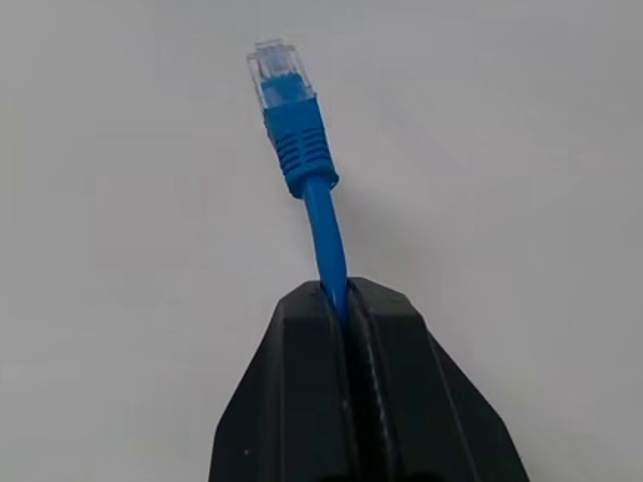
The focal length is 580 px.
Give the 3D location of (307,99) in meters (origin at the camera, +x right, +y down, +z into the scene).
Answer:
(-0.003, -0.027, 0.113)

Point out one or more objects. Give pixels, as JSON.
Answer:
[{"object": "blue cable", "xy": [322, 226]}]

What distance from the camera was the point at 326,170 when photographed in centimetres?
10.8

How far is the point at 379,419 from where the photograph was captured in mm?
65

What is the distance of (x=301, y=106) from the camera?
0.366ft

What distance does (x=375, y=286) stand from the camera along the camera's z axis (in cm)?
8.9

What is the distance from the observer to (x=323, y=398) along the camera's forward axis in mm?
64

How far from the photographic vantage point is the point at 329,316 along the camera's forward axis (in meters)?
0.079

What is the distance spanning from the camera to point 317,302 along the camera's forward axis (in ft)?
0.274

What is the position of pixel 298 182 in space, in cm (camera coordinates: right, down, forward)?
(-0.4, -1.1, 10.8)

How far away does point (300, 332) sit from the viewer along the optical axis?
7.4cm
